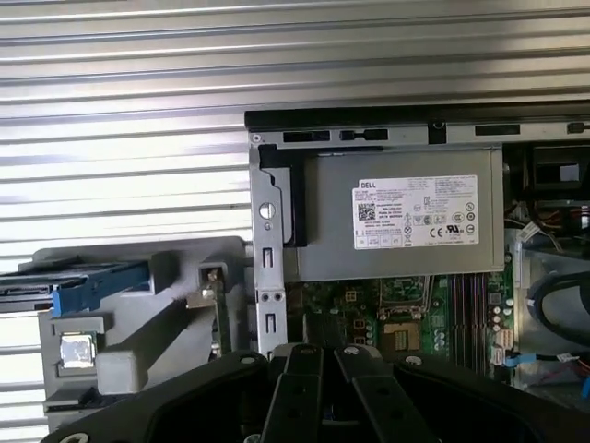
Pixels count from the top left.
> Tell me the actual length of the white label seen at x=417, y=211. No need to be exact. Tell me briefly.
8 centimeters end to end.
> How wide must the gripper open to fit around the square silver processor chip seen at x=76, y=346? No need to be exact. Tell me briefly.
Somewhere near 3 centimeters.
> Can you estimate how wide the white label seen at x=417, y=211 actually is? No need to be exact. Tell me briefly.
I'd say 4 centimeters.
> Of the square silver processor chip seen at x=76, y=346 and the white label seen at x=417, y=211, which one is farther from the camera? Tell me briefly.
The square silver processor chip is deeper.
